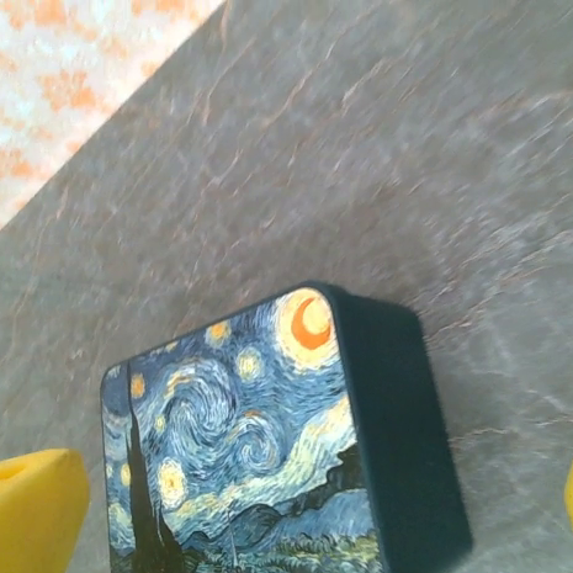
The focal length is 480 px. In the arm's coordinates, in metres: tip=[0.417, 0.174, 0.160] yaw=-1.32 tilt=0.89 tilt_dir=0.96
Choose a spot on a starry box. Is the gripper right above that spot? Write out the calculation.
Starry box: pixel (277, 456)
Where the gripper would land: (541, 420)
Offset right in the image ≈ -0.079 m
Offset up in the image ≈ -0.012 m
Image right, in the arm's axes = (cos(yaw), sin(yaw)) = (cos(-1.32), sin(-1.32)) = (0.248, -0.969)
Image up, in the arm's axes = (-sin(yaw), cos(yaw)) = (0.969, 0.248)
Move = offset right × image right + offset up × image up = -0.079 × (0.248, -0.969) + (-0.012) × (0.969, 0.248) = (-0.031, 0.074) m
New position = tip + move = (0.417, 0.174) + (-0.031, 0.074) = (0.386, 0.248) m
Distance to move = √((-0.031)² + 0.074²) = 0.080 m
Lined up (within 0.02 m)? 0.080 ≥ 0.02, so no
